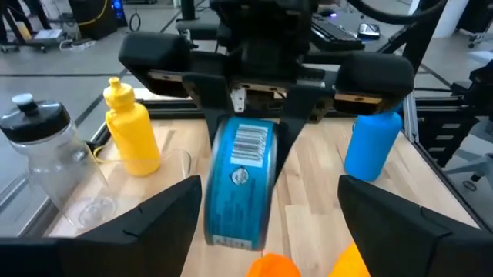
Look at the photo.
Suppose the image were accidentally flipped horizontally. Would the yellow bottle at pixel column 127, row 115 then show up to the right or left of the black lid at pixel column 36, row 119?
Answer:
left
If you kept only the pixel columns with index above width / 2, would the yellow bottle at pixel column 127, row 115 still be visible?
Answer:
no
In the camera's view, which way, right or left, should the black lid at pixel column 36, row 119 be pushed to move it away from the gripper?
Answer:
left
